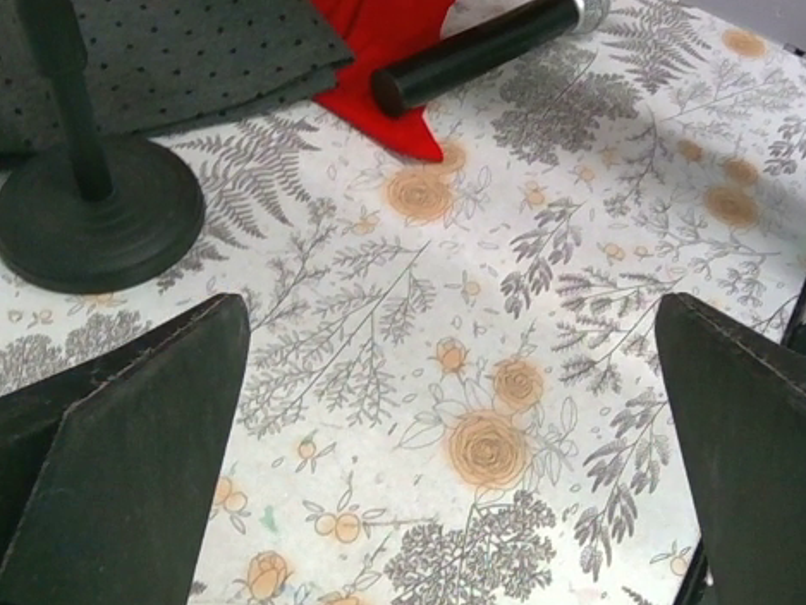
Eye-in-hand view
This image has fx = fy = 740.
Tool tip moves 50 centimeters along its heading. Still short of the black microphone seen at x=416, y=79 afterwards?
no
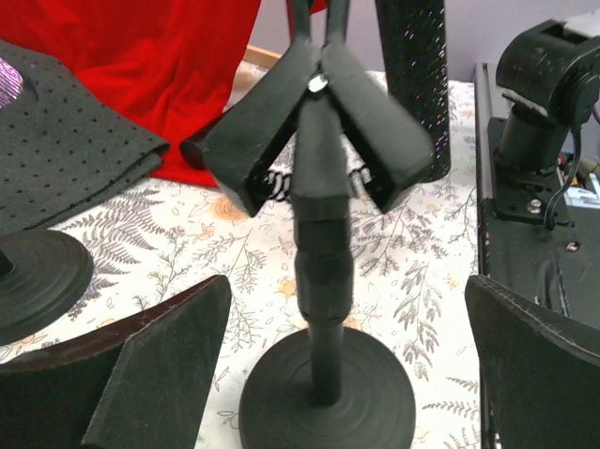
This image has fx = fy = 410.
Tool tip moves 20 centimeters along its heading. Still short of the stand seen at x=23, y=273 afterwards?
no
